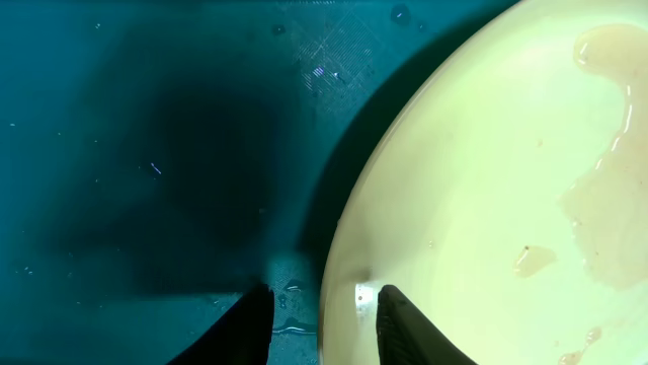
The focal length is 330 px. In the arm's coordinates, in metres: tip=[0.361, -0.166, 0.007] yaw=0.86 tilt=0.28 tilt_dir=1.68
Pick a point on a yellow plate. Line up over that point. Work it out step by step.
Yellow plate: pixel (486, 203)
Going straight down, the gripper lands at: (317, 285)
Offset right in the image ≈ 0.055 m
Offset up in the image ≈ 0.025 m
Image right, in the arm's axes = (cos(yaw), sin(yaw)) = (cos(0.86), sin(0.86)) = (0.652, 0.758)
Image up, in the arm's axes = (-sin(yaw), cos(yaw)) = (-0.758, 0.652)
Move = offset right × image right + offset up × image up = 0.055 × (0.652, 0.758) + 0.025 × (-0.758, 0.652) = (0.017, 0.058) m
New position = tip + move = (0.361, -0.166) + (0.017, 0.058) = (0.378, -0.108) m
Distance to move = √(0.017² + 0.058²) = 0.060 m
Lined up already (within 0.02 m)? 0.060 ≥ 0.02, so no
